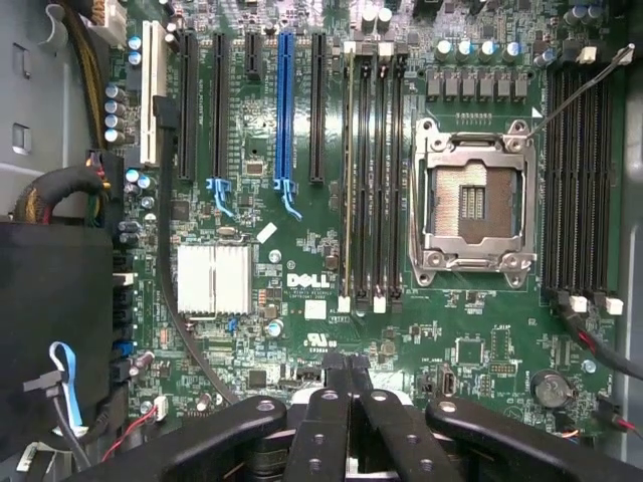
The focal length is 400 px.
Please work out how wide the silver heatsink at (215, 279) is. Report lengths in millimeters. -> ~46 mm
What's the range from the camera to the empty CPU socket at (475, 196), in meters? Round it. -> ~0.24 m
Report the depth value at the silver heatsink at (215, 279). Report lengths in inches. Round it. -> ~10 in
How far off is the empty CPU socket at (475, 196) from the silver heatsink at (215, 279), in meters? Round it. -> ~0.17 m
